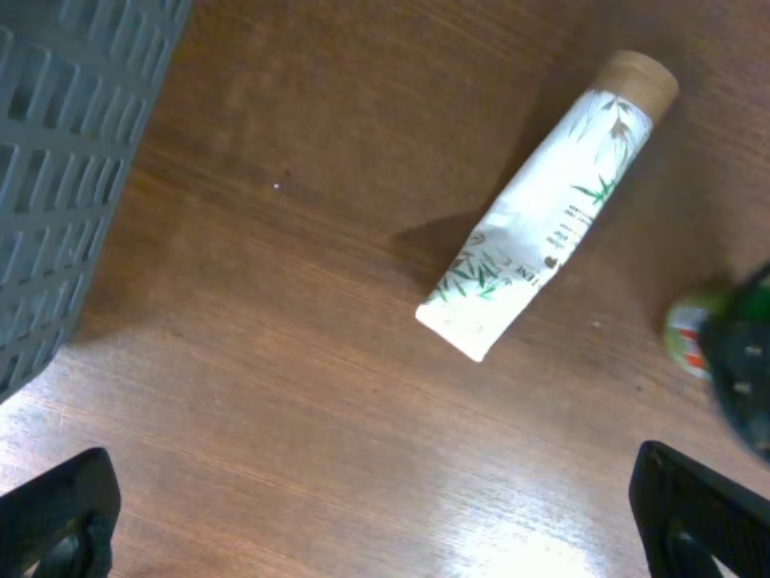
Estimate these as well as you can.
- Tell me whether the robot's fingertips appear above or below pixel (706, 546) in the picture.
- Above.
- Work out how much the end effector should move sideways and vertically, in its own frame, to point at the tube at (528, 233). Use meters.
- 0.097 m right, 0.043 m down.
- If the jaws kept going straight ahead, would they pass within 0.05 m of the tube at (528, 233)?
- No.
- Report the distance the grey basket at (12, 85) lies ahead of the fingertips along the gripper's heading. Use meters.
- Around 0.119 m.
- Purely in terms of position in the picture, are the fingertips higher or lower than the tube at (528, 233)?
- Lower.
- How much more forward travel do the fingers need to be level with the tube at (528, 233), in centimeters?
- Around 24.7 cm.
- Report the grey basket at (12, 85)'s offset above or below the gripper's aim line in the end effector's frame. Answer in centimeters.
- 5.7 cm up.
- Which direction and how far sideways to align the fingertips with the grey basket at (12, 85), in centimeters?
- 12.6 cm left.
